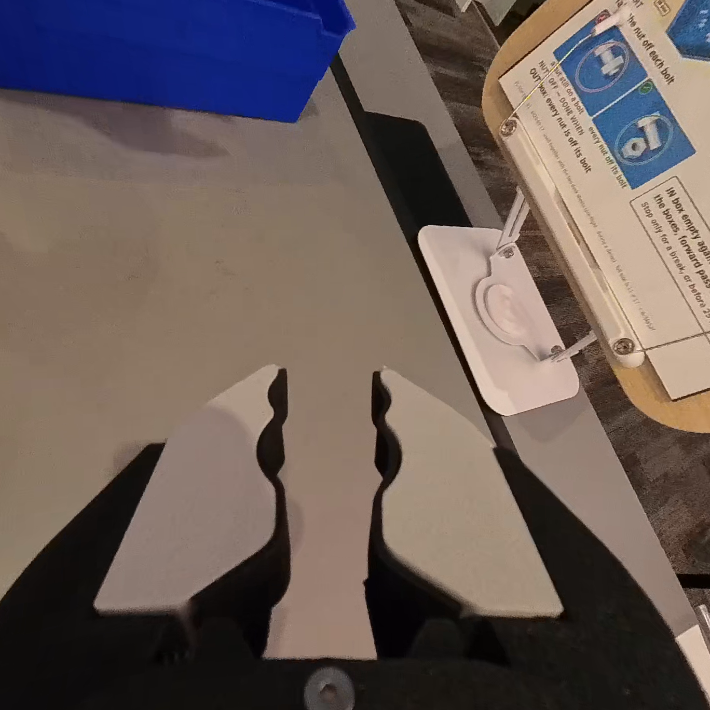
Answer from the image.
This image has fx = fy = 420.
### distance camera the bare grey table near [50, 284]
27.0 cm

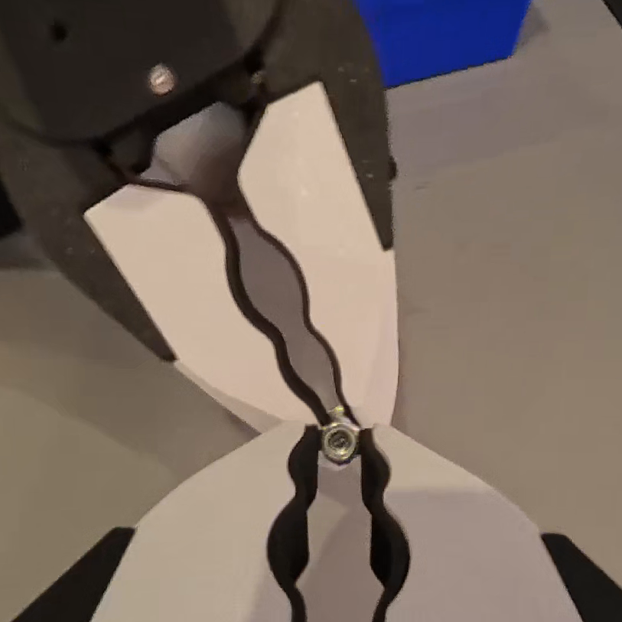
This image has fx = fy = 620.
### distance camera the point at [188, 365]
16.5 cm

